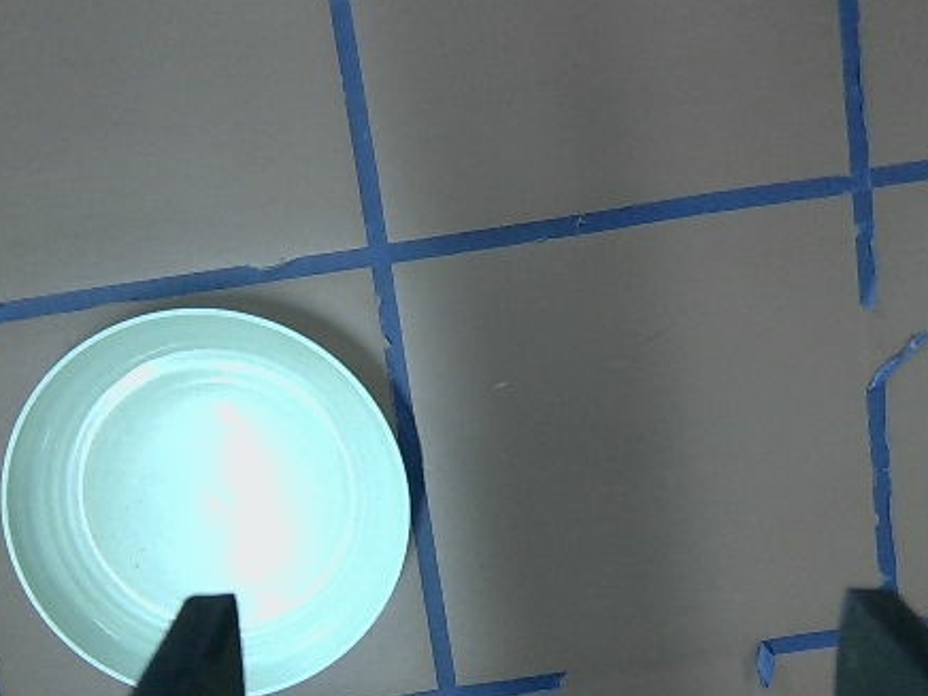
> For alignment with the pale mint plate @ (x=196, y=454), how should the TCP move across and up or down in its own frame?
Shift 153 mm left and 70 mm down.
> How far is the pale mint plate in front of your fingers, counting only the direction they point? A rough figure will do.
328 mm in the pointing direction.
